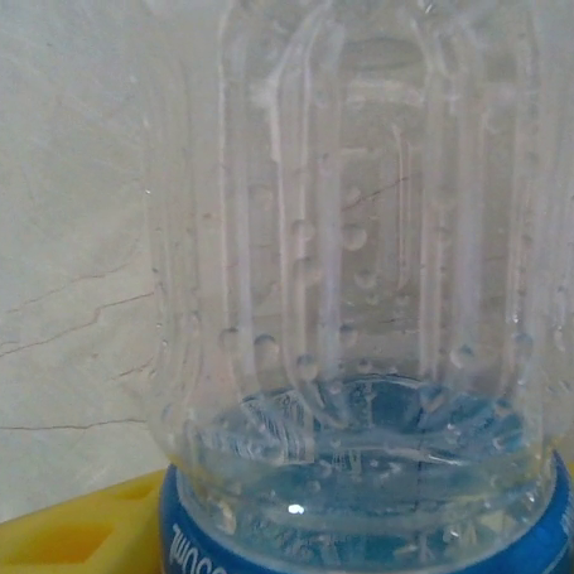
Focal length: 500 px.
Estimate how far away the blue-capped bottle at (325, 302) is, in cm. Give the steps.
True size ≈ 9.5 cm
Edge pixels: (159, 302), (573, 302)
Size in the image = 573 − 159 = 414 px
Depth = focal length × true size ÷ size in the image = 500 × 9.5 ÷ 414 = 11.5 cm
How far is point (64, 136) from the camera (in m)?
0.116
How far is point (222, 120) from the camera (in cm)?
10.9
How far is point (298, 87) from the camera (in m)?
0.105
